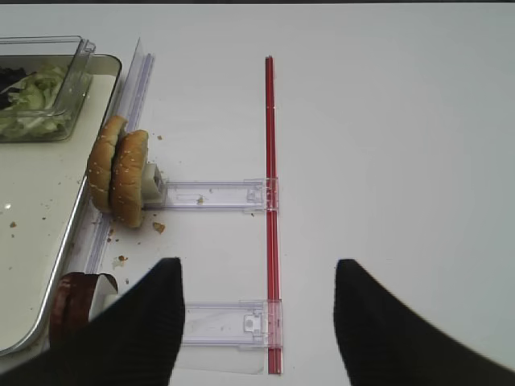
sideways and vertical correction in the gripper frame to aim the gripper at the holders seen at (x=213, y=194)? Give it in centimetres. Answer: left: 3.5 centimetres; down: 5.0 centimetres
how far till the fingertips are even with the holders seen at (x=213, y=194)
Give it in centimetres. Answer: 18.6 centimetres
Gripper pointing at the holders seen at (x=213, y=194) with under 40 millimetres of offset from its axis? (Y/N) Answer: N
